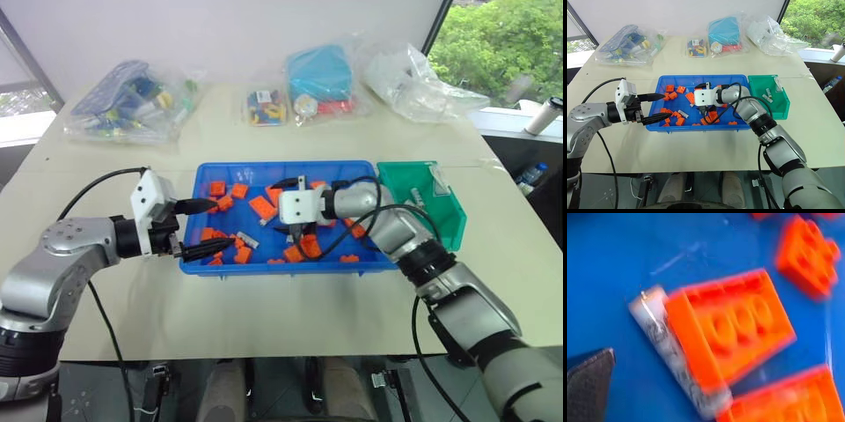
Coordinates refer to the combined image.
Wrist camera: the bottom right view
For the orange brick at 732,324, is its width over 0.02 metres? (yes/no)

Yes

